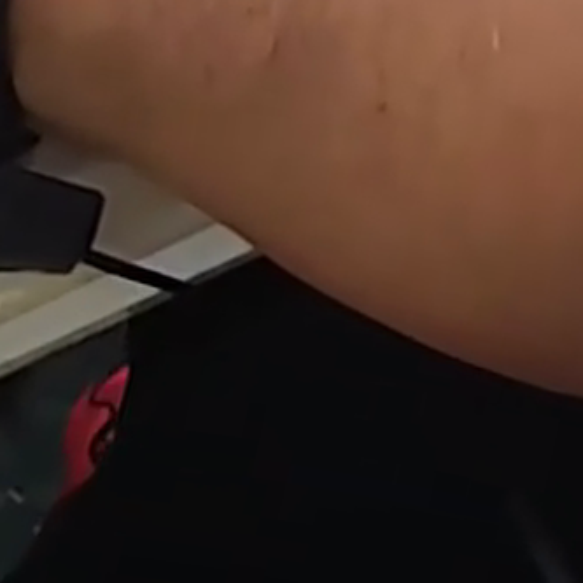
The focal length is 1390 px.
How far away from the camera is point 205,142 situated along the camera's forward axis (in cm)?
26.9

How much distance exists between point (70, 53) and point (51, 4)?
0.033ft

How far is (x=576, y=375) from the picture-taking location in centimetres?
27.2

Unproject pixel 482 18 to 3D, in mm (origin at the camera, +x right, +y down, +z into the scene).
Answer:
(34, -49, 248)

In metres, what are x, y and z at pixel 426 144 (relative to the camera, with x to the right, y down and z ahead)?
(0.025, -0.027, 0.254)

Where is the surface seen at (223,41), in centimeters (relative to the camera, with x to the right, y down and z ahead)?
(-1.3, -4.7, 25.9)

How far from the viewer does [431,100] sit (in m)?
0.252

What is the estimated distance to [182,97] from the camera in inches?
10.43

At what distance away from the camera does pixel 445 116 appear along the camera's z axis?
252 millimetres

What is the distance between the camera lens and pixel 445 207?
0.843 ft

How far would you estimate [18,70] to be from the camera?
0.910ft

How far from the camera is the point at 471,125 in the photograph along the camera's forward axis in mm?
250

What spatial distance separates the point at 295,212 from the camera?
27.1cm
